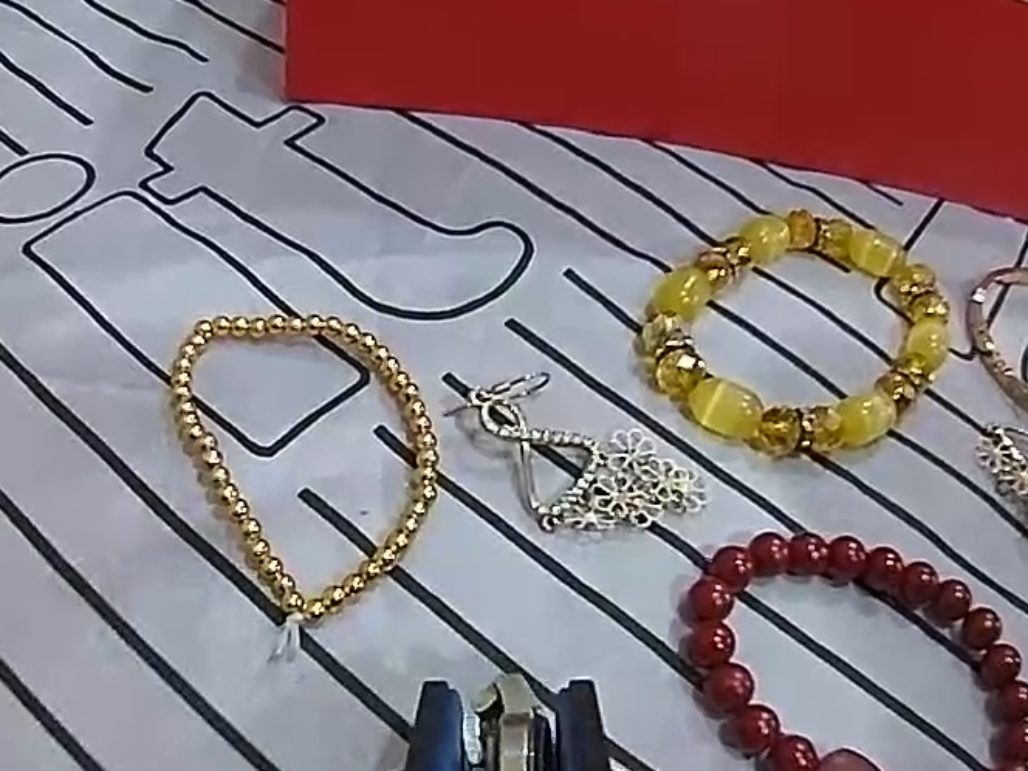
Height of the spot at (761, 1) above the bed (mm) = 45
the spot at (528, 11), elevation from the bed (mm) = 32
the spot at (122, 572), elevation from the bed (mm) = 0
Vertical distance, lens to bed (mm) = 133
